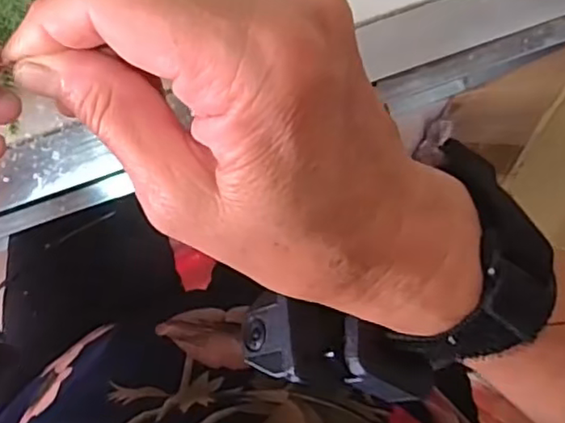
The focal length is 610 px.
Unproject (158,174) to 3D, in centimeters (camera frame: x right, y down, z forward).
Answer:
(-3.1, -0.9, 14.8)

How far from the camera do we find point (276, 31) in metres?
0.126

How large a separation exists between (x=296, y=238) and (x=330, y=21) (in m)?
0.052

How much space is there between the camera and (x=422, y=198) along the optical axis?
0.176m

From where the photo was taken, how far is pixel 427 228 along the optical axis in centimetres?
17.5

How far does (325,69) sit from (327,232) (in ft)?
0.132

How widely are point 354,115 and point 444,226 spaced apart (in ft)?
0.165

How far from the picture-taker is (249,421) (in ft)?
0.941

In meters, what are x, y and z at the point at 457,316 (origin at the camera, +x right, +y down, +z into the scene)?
(0.046, 0.027, 0.182)

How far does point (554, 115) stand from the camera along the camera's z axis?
799 mm

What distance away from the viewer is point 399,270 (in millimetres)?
172

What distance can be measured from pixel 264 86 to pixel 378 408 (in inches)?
9.65

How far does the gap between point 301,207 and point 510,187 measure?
714 mm

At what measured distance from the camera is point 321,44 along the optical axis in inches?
5.25

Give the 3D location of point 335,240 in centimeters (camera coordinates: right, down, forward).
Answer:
(1.2, 0.6, 15.5)

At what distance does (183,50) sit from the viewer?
5.05 inches

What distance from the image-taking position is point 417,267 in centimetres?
17.4

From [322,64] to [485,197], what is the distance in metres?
0.085
